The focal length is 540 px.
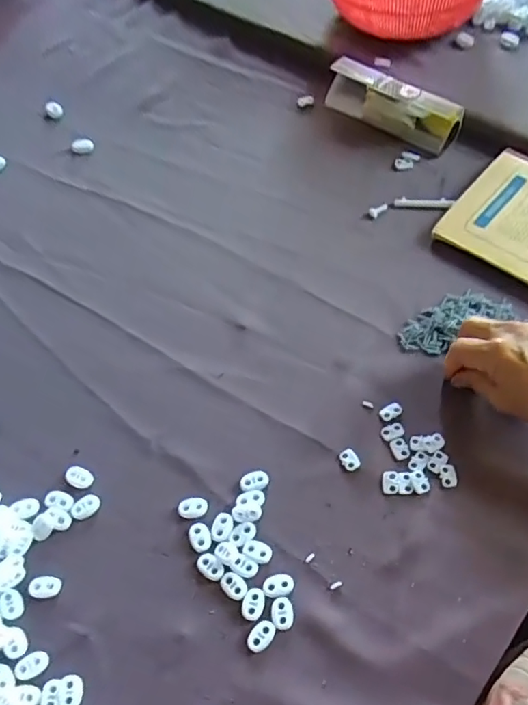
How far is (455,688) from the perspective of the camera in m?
0.30

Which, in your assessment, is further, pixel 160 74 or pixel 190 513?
pixel 160 74

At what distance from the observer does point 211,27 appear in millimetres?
822

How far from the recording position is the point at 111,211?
2.128 feet

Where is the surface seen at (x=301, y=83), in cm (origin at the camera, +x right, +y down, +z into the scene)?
(5.6, -30.1, 73.0)

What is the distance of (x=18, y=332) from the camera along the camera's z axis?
56.5 centimetres

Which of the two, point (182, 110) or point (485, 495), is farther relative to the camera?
point (182, 110)

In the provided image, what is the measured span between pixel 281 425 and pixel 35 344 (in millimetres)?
253

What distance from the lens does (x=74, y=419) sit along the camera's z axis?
1.625ft

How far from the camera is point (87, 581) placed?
1.319 feet

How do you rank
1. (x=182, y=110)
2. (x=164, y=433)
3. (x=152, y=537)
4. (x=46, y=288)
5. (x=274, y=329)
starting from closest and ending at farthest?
(x=152, y=537), (x=164, y=433), (x=274, y=329), (x=46, y=288), (x=182, y=110)

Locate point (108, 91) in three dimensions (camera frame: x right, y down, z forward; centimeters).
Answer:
(-17.6, -29.5, 78.5)

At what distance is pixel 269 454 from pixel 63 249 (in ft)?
1.08

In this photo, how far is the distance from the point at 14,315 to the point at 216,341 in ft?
0.67

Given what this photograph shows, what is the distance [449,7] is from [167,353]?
0.52 meters

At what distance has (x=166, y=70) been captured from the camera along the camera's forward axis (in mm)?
774

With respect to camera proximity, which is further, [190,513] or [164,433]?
[164,433]

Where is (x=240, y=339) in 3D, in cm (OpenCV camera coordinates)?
(-1.6, -0.2, 51.7)

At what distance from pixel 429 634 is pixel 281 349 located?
278 mm

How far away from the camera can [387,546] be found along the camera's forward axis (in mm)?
375

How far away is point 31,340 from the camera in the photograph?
55.8cm

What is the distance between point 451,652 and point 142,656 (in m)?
0.22

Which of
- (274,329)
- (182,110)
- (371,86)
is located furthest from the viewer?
(182,110)
